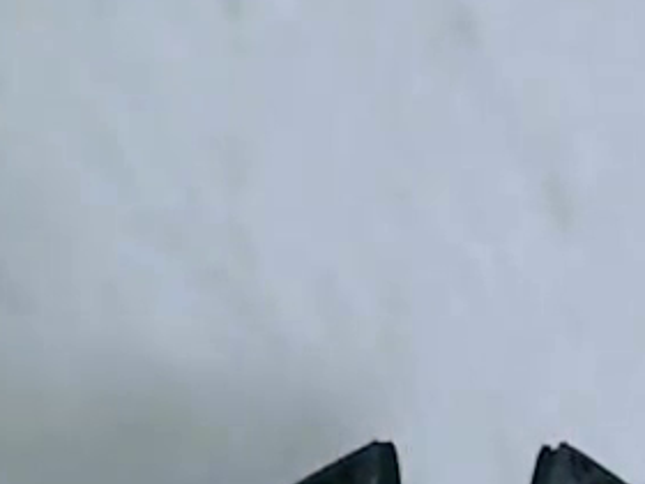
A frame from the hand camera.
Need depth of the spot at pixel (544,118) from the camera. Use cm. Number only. 17.6
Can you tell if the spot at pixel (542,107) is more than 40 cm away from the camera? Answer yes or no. no
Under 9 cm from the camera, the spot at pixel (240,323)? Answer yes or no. no
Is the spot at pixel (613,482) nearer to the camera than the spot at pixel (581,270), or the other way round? spot at pixel (613,482)
